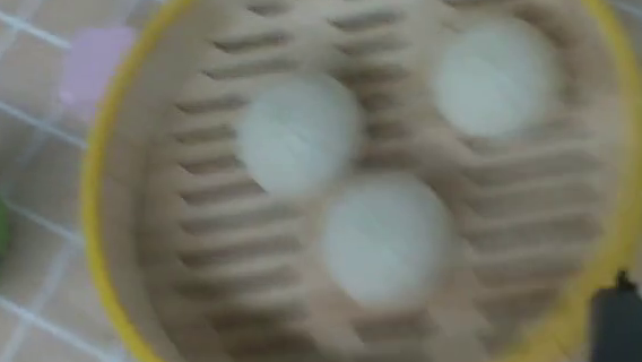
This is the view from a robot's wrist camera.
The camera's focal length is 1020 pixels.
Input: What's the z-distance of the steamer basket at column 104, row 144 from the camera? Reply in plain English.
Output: The depth is 42.6 centimetres.
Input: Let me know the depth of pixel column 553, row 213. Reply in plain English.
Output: That's 40.1 centimetres.
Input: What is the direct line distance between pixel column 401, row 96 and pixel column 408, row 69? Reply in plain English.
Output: I get 1.3 centimetres.
